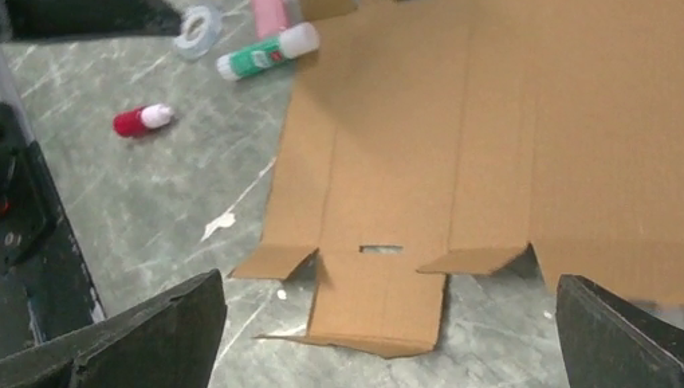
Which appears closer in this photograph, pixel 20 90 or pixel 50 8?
pixel 50 8

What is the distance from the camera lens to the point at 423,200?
1.123 ft

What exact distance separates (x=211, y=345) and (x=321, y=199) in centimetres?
24.5

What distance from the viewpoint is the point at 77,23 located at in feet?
1.022

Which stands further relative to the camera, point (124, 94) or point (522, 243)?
point (124, 94)

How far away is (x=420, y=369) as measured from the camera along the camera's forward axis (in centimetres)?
31.2

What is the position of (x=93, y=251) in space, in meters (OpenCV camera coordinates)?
(-0.203, 0.048, 0.505)

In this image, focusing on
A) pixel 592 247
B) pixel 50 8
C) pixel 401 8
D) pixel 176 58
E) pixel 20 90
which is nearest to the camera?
pixel 592 247

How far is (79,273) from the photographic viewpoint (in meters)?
0.502

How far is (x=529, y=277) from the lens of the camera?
29.4 centimetres

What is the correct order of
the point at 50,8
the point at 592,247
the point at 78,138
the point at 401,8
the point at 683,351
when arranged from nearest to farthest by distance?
the point at 683,351 < the point at 592,247 < the point at 50,8 < the point at 401,8 < the point at 78,138

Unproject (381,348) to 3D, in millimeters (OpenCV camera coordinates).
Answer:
(23, 87, 326)

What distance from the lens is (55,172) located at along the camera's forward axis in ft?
1.882

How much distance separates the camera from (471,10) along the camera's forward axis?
36.8cm

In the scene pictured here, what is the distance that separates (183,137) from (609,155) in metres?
0.331

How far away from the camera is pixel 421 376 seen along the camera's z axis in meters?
0.310

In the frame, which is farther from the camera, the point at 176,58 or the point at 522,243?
the point at 176,58

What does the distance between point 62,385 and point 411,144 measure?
0.292 meters

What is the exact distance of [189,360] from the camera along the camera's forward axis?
0.423 feet

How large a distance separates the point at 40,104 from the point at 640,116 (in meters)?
0.572

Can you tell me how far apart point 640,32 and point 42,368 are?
0.316 m

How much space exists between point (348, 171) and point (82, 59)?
366 millimetres

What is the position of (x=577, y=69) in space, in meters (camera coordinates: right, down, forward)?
(0.132, -0.070, 0.315)
